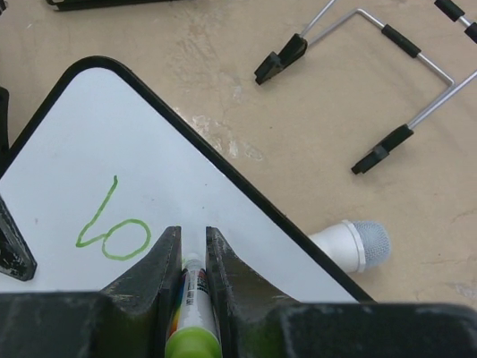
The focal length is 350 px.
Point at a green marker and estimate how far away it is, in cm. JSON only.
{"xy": [193, 356], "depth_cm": 7.3}
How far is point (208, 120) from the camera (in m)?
0.40
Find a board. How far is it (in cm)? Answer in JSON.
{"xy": [107, 169], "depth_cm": 19.2}
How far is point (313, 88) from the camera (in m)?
0.41
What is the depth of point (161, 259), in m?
0.11
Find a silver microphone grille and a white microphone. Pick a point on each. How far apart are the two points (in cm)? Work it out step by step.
Silver microphone grille: pixel (374, 236), depth ≈ 31.1 cm
White microphone: pixel (358, 245), depth ≈ 30.6 cm
Gap across the image ≈ 1.8 cm
Depth gap = 31.1 - 30.6 = 0.5 cm
Total distance = sqrt(gap across the image^2 + depth gap^2) = sqrt(1.8^2 + 0.5^2) = 1.9 cm
